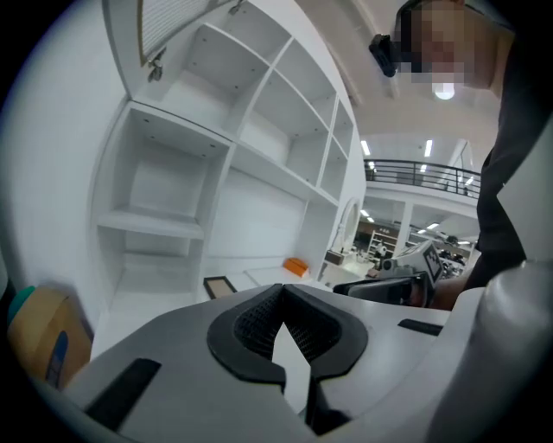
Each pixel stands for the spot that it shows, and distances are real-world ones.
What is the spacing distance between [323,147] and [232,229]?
0.59m

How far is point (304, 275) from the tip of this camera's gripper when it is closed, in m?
0.75

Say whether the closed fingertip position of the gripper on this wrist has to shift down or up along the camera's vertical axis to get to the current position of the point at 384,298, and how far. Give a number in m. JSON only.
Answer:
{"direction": "down", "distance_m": 0.046}

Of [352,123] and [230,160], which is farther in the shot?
[352,123]

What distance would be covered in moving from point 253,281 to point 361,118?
5117mm

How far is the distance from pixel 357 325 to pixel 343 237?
1.68 metres

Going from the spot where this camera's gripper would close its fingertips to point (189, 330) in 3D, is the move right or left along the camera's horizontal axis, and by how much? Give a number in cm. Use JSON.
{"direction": "left", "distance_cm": 5.2}

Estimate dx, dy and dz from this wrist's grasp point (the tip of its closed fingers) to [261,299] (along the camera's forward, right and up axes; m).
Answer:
(-0.032, -0.020, 0.001)

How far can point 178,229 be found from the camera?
0.26 m

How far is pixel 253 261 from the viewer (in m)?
0.71

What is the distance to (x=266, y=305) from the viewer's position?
0.08 metres

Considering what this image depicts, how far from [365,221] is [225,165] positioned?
6.44 meters

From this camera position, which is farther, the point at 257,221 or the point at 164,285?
the point at 257,221

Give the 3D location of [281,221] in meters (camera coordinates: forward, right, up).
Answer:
(0.803, 0.010, 0.003)

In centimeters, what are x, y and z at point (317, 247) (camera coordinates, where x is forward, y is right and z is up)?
(83.6, 25.1, -16.9)

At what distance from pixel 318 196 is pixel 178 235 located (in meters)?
0.62

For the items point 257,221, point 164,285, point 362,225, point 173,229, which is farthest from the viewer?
point 362,225

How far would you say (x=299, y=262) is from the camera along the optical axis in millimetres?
851

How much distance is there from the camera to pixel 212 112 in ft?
1.32

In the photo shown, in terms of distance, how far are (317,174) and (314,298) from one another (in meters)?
0.58

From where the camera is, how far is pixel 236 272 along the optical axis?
0.64m

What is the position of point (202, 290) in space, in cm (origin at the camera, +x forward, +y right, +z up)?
(41.8, -29.1, -26.1)

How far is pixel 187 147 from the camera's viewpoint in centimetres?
33.3

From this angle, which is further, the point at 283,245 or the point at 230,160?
the point at 283,245

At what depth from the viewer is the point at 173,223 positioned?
0.948 feet

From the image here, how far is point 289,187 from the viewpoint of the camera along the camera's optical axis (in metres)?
0.64

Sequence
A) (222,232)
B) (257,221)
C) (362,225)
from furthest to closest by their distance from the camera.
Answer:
(362,225) > (257,221) > (222,232)
